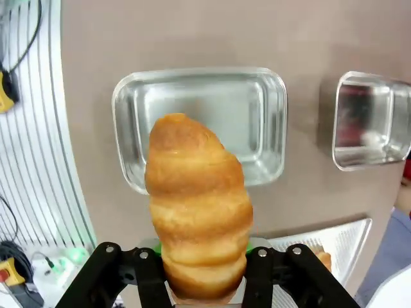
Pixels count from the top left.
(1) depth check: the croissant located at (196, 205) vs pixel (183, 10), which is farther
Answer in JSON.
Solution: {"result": "pixel (183, 10)"}
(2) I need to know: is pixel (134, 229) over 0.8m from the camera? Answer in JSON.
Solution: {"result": false}
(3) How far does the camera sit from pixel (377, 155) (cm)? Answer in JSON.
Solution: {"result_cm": 30.1}
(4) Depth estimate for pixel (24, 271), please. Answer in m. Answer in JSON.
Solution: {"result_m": 0.503}
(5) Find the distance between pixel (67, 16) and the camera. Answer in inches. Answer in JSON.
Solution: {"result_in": 9.0}
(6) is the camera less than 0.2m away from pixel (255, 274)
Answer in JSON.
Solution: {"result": true}
